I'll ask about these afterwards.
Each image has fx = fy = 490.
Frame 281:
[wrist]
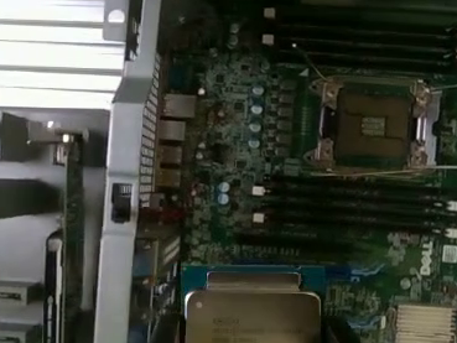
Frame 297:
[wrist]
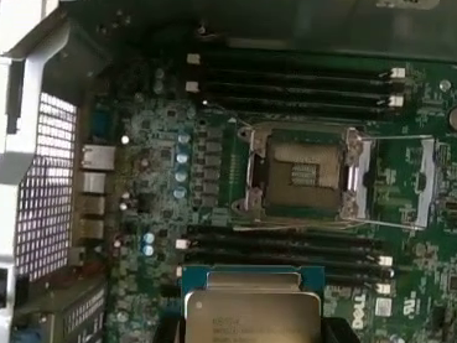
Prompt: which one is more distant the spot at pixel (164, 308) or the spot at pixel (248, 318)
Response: The spot at pixel (164, 308) sits farther back.

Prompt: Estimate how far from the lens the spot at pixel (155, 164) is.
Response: Around 37cm.

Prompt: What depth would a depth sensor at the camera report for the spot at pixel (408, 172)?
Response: I'd say 37cm.

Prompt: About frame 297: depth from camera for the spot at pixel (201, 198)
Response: Looks like 37cm.

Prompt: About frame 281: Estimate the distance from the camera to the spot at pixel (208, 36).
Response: Roughly 39cm from the viewpoint.

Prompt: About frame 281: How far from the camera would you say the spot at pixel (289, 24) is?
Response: The depth is 39cm.

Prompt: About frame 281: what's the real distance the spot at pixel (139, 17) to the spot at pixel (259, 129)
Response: That's roughly 15cm.

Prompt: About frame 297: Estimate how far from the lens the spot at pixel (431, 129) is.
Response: The depth is 37cm.

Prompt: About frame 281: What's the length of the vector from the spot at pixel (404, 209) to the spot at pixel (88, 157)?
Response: About 26cm apart.

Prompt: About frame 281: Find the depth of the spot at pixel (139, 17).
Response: It's 26cm away.

